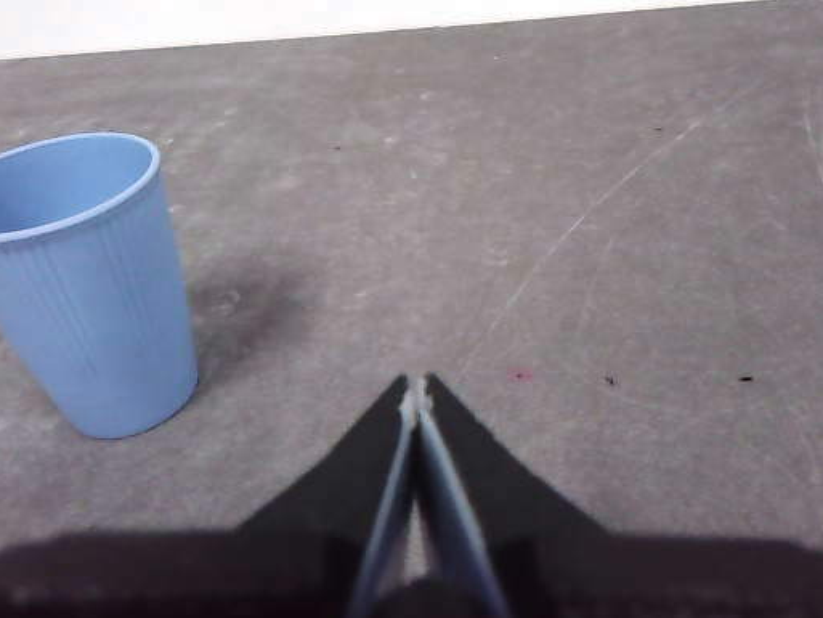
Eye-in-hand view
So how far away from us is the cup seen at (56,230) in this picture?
0.232 meters.

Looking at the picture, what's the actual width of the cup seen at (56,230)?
Around 0.069 meters, I'd say.

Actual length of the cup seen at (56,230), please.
I'd guess 0.121 meters.

